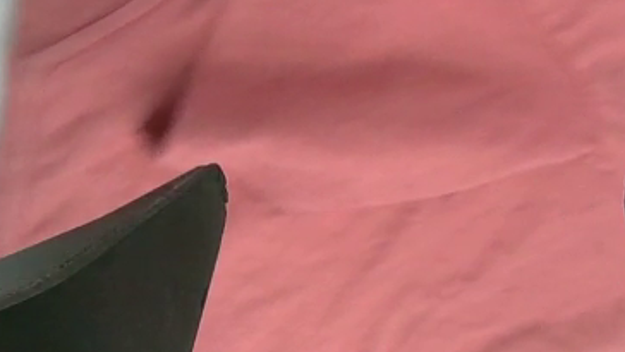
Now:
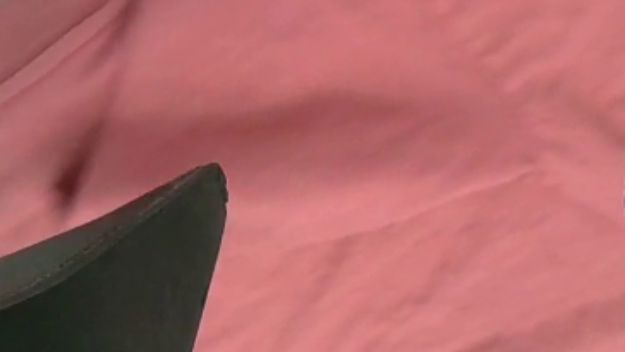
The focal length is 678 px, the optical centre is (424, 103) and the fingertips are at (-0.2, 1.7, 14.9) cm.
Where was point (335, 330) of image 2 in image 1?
[384, 301]
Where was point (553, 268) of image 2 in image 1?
[599, 257]
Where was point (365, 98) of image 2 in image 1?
[442, 63]
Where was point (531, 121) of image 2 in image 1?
[596, 100]
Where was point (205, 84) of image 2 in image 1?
[296, 34]
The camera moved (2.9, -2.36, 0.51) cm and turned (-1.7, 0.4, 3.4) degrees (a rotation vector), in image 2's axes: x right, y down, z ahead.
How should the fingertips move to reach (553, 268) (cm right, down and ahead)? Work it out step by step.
Same point in image 1: (599, 257)
Lens distortion: small
With the camera's turn undone = (599, 257) rotated by (1.7, -0.4, -3.4) degrees = (601, 225)
Disparity in x = 601 - 553 = 48 px
Pixels from centre = 601 - 424 = 177 px
Depth = (focal length · move right - pixels from centre · move ahead) / disparity = (678 · 2.9 - 177 · 0.51) / 48 = (1966.2 - 90.27) / 48 = 1875.93 / 48 = 39.1 cm
Right of the camera = (x - centre x) · depth / focal length = (553 - 424) · 39.1 / 678 = 7.4 cm
Down from the camera = (y - centre y) · depth / focal length = (268 - 103) · 39.1 / 678 = 9.5 cm
From the fingertips = (right, down, depth) - fingertips = (7.4, 9.5, 39.1) - (-0.2, 1.7, 14.9) = (7.6, 7.8, 24.2) cm
If I closed now, would that point be between the fingertips? no
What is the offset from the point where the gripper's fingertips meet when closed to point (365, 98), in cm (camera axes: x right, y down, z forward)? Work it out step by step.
Same point in image 1: (442, 63)
Lens distortion: small
With the camera's turn undone = (442, 63) rotated by (1.7, -0.4, -3.4) degrees = (434, 42)
Disparity in x = 434 - 365 = 69 px
Pixels from centre = 434 - 424 = 10 px
Depth = (focal length · move right - pixels from centre · move ahead) / disparity = (678 · 2.9 - 10 · 0.51) / 69 = (1966.2 - 5.1) / 69 = 1961.1 / 69 = 28.4 cm
Right of the camera = (x - centre x) · depth / focal length = (365 - 424) · 28.4 / 678 = -2.5 cm
Down from the camera = (y - centre y) · depth / focal length = (98 - 103) · 28.4 / 678 = -0.2 cm
From the fingertips = (right, down, depth) - fingertips = (-2.5, -0.2, 28.4) - (-0.2, 1.7, 14.9) = (-2.3, -1.9, 13.5) cm
If I closed now, would that point be between the fingertips? no
